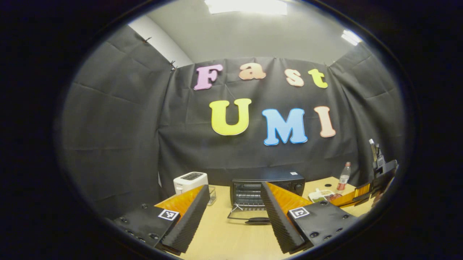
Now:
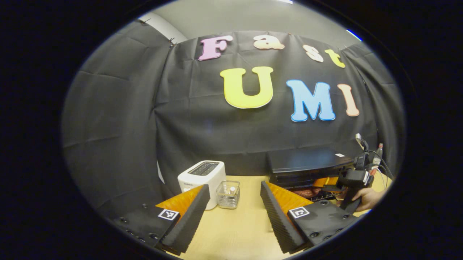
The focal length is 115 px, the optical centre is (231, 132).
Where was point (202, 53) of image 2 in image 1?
[197, 83]
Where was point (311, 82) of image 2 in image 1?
[286, 109]
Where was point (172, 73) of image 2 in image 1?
[173, 99]
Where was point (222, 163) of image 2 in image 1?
[205, 174]
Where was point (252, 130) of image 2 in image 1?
[231, 151]
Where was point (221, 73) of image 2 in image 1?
[210, 105]
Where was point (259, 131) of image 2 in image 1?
[236, 152]
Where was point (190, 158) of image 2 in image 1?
[184, 170]
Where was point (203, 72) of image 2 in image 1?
[197, 101]
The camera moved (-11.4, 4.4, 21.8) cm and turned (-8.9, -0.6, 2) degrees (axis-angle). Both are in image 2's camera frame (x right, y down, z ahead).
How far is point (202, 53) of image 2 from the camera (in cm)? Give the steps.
In image 1: (197, 83)
Lens distortion: too large to triangulate
Estimated depth ≈ 73.2 cm
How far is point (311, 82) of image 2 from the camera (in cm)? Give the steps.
In image 1: (286, 109)
Lens distortion: too large to triangulate
Estimated depth ≈ 61.4 cm
